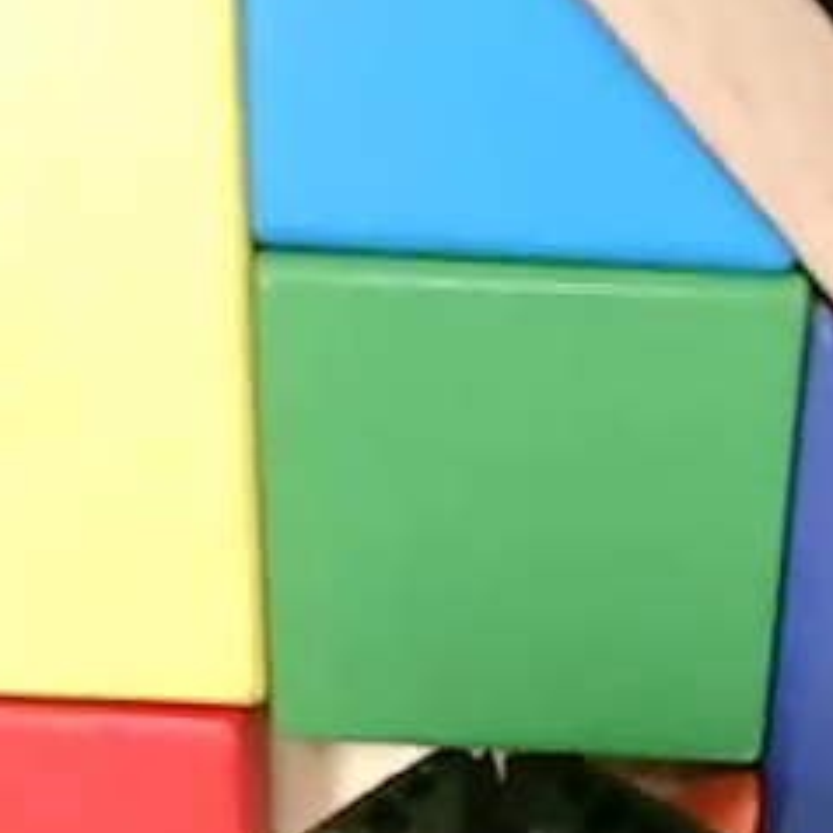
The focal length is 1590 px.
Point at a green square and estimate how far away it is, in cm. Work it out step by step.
Location: (526, 463)
Edges: (266, 496), (780, 518)
Span in the image = √((780 - 266)² + (518 - 496)²) = 514 px
Real span ≈ 3.7 cm
Depth = focal length × real span / span in the image = 1590 × 3.7 / 514 = 11.4 cm
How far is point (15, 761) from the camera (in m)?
0.120
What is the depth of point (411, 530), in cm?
11.4
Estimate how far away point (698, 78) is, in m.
0.103
